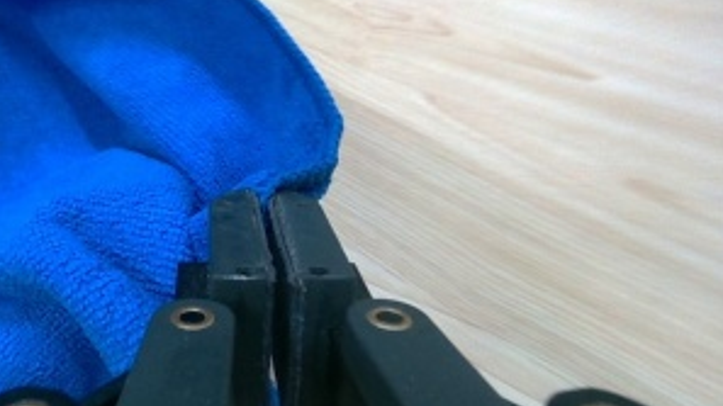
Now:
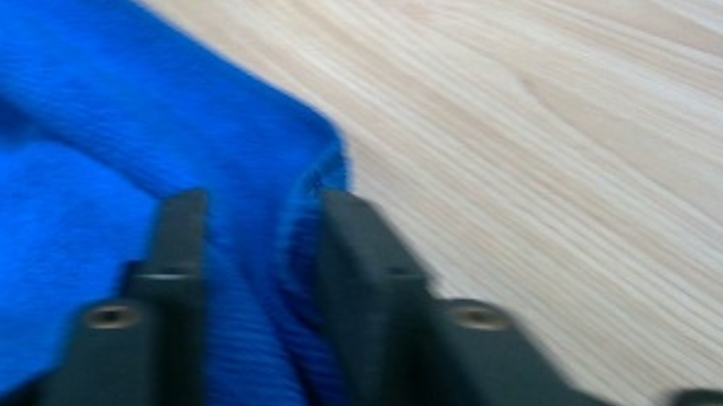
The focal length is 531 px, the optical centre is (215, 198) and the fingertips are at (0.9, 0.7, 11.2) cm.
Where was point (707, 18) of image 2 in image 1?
[547, 50]
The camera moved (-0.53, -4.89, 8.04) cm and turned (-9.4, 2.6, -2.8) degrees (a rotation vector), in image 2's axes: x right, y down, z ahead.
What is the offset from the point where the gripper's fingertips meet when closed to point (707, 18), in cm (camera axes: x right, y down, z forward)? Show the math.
In image 1: (547, 50)
Lens distortion: small
Corrected for the turn = (547, 50) rotated by (9.4, -2.6, 2.8) degrees = (542, -27)
Disparity in x = 542 - 707 = -165 px
Pixels from centre = 542 - 215 = 327 px
Depth = (focal length * move right - pixels from centre * move ahead) / disparity = (531 * (-0.53) - 327 * 8.04) / (-165) = (-281.43 - 2629.08) / (-165) = -2910.51 / (-165) = 17.6 cm
Right of the camera = (x - centre x) * depth / focal length = (707 - 215) * 17.6 / 531 = 16.3 cm
Down from the camera = (y - centre y) * depth / focal length = (18 - 198) * 17.6 / 531 = -6.0 cm
From the fingertips = (right, down, depth) - fingertips = (16.3, -6.0, 17.6) - (0.9, 0.7, 11.2) = (15.4, -6.7, 6.4) cm
Between the fingers? no
